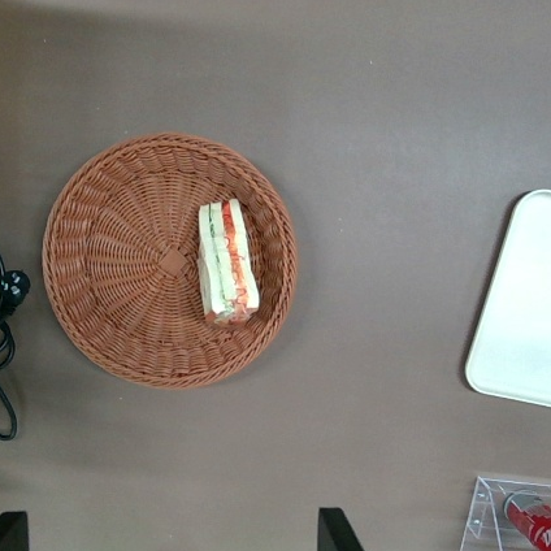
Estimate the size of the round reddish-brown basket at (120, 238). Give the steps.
True span: about 28.9 cm
Edge pixels: (170, 134), (170, 387)
Span in pixels = 387 - 134 = 253 px
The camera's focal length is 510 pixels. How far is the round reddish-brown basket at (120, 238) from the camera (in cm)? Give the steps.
Depth = focal length * true span / span in pixels = 510 * 28.9 / 253 = 58.3 cm
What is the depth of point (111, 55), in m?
0.583
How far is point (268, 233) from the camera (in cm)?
58.7
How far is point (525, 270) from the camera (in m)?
0.627
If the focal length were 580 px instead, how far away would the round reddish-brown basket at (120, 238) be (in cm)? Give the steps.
Depth = focal length * true span / span in pixels = 580 * 28.9 / 253 = 66.3 cm
